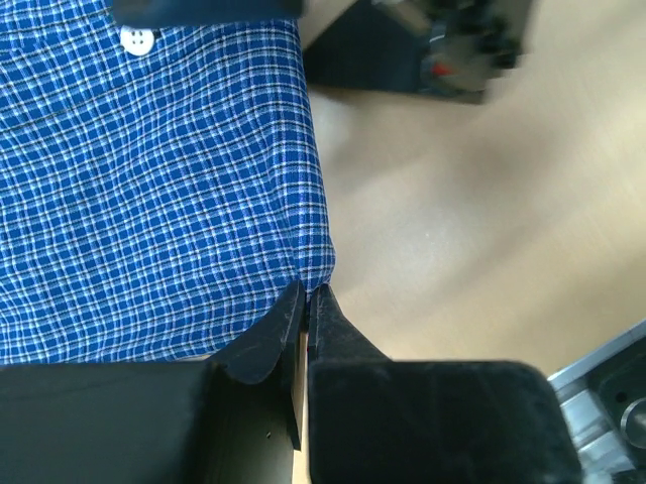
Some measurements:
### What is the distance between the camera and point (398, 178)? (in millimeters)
202

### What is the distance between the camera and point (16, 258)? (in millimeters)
174

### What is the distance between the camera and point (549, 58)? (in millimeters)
201

